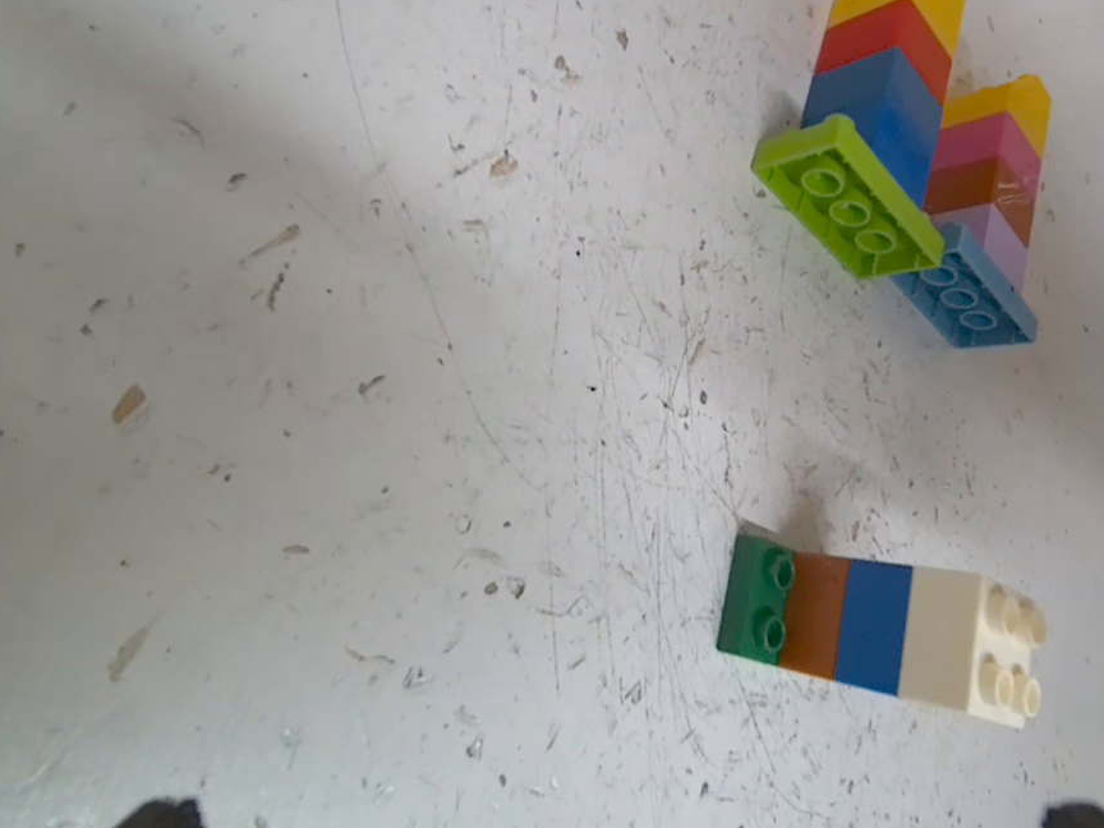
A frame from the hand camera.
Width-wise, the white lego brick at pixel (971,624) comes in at 0.034 m.
